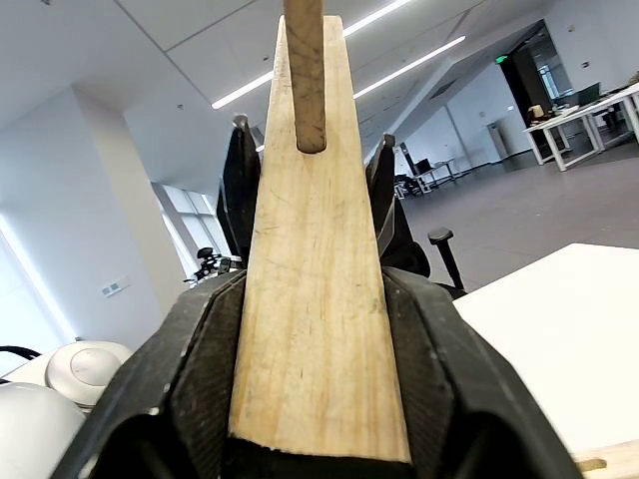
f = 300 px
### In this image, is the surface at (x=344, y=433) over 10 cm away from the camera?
No

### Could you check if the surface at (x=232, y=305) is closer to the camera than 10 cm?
Yes

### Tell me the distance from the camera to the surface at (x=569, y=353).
41.0 cm

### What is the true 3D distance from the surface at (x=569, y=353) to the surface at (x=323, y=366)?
49.0 cm

